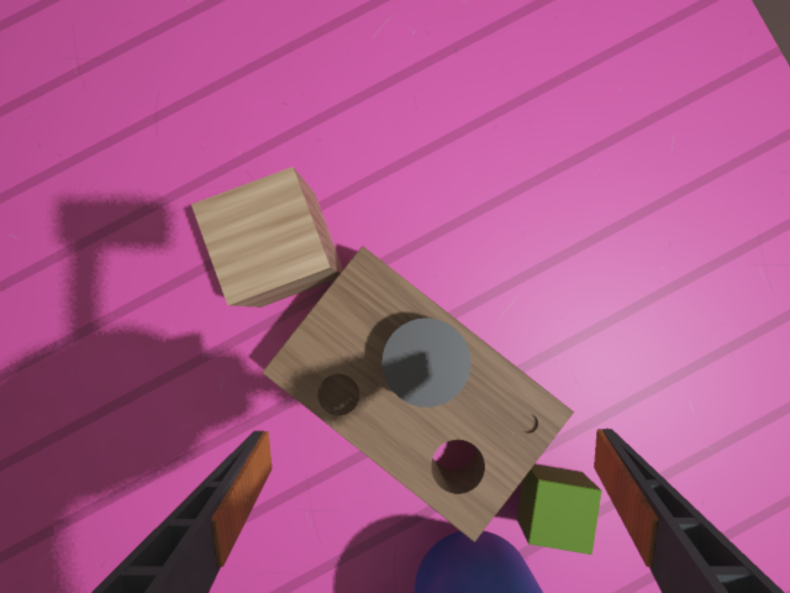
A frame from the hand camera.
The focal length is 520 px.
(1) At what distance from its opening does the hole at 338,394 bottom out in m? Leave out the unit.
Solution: 0.011
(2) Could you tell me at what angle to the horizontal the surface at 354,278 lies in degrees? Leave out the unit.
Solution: 0
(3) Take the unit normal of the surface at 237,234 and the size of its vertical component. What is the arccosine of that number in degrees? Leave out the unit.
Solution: 0
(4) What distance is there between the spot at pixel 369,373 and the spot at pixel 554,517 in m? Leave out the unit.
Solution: 0.129
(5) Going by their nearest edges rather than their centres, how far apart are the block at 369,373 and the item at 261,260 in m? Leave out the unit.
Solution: 0.004
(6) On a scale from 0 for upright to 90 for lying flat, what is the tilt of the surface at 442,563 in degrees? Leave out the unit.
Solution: 3
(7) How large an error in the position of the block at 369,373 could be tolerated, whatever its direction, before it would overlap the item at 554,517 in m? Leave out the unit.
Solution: 0.010
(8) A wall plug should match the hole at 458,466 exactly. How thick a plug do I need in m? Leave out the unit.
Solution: 0.029
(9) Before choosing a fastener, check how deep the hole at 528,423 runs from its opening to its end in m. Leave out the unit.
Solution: 0.003
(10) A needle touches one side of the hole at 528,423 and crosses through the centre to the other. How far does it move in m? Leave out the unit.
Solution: 0.011
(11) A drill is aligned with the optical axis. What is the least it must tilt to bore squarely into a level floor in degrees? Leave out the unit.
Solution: 3
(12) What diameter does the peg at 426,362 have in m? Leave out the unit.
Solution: 0.044
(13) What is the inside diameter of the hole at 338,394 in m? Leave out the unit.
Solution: 0.022
